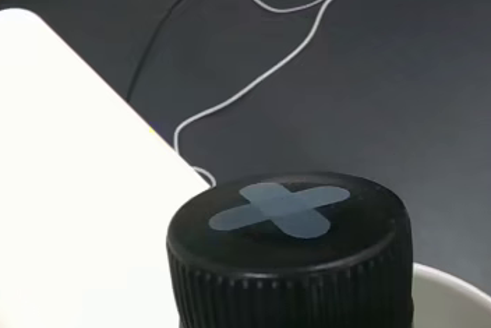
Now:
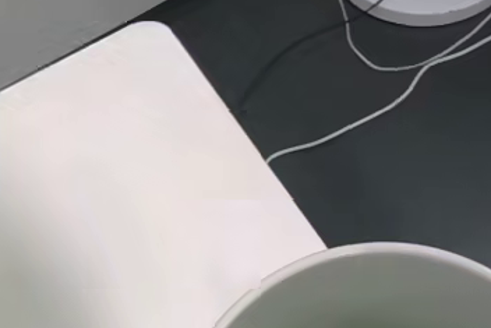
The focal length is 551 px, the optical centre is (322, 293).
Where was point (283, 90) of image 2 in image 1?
[181, 49]
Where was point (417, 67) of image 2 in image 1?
[318, 3]
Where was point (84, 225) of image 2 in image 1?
out of view
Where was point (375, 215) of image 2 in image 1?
[302, 169]
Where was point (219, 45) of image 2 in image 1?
[101, 9]
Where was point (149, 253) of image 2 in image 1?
[68, 275]
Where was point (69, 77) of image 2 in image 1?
out of view
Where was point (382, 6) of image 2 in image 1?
out of view
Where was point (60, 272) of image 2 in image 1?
out of view
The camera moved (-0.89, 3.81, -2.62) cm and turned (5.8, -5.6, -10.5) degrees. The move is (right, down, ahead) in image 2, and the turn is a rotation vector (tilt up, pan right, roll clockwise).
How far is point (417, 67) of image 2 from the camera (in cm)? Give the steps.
Same point in image 1: (318, 3)
Lens distortion: small
With the camera's turn undone = (318, 3) rotated by (-5.8, 5.6, 10.5) degrees = (417, 77)
Parallax in y = 77 - 67 = 10 px
Pixels from centre = 77 - 293 = -216 px
Depth = (focal length * move down - pixels from centre * move ahead) / parallax = (551 * 3.81 - (-216) * (-2.62)) / 10 = (2099.31 - 565.92) / 10 = 1533.39 / 10 = 153.3 cm
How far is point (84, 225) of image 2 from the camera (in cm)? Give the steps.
Same point in image 1: out of view, so can't triangulate
Depth by eye: about 56.8 cm
